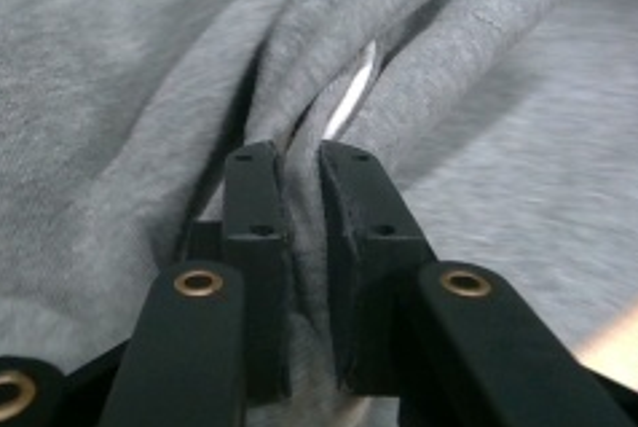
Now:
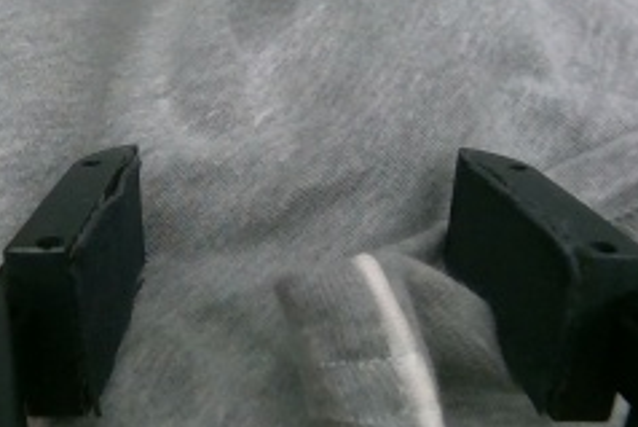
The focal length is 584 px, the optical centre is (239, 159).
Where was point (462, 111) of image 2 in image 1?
hidden
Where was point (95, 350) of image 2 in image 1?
on the gripper
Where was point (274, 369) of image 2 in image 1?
out of view
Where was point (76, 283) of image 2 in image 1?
on the gripper
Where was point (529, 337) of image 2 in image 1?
on the gripper
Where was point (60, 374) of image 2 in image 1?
on the gripper
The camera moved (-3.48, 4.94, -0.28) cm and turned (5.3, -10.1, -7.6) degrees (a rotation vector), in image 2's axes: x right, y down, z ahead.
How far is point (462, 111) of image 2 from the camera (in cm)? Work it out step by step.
Match in image 1: hidden, so can't triangulate
Estimated depth ≈ 10.8 cm
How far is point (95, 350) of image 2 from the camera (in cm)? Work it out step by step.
Match in image 1: it moves with the camera, so can't triangulate
Estimated depth ≈ 7.3 cm
